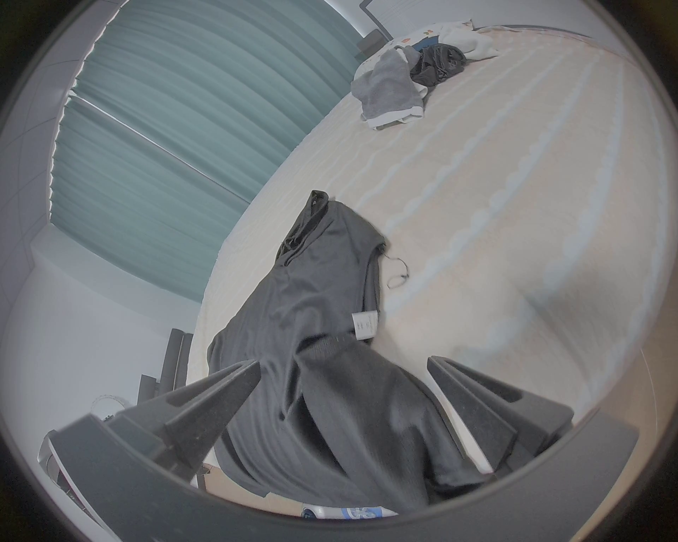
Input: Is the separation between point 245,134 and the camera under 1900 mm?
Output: yes
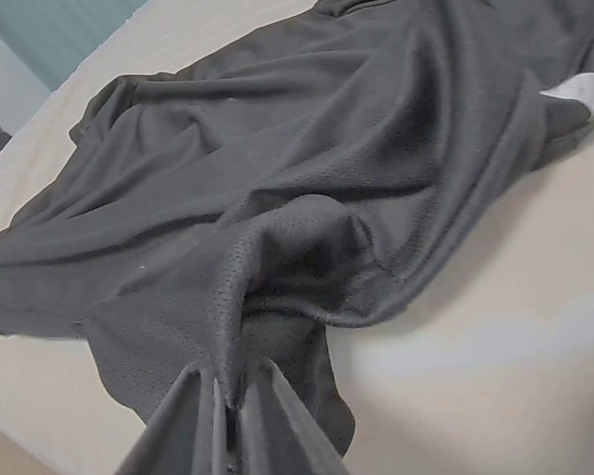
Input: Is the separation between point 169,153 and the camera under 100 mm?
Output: no
